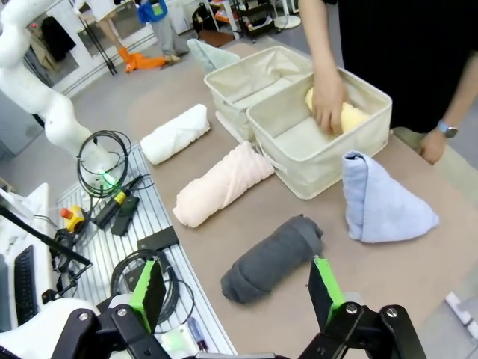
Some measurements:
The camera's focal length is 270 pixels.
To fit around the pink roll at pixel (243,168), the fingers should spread 8.8 centimetres.
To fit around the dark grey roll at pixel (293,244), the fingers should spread 8.0 centimetres.
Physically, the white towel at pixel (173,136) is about 20.9 centimetres in length.
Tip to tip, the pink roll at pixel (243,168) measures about 23.8 centimetres.
